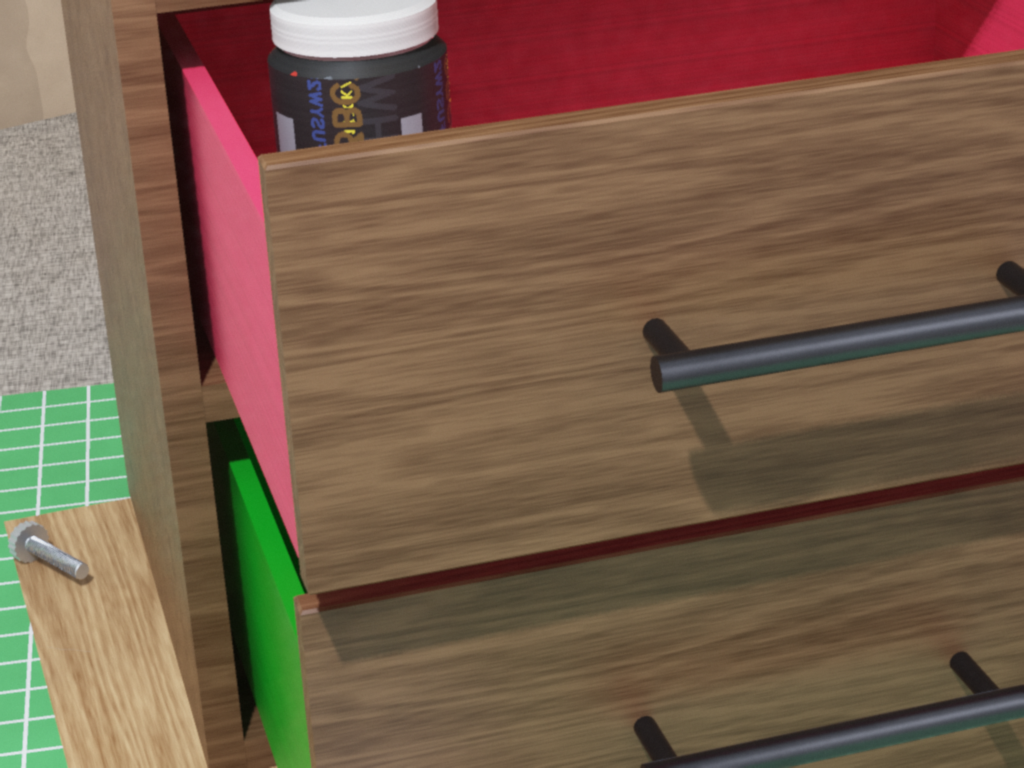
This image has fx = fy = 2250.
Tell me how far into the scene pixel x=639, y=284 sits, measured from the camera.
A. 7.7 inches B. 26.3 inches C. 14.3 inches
B
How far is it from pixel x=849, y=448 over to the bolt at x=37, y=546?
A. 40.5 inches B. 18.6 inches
B
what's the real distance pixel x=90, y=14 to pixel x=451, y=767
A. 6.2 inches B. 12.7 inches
B
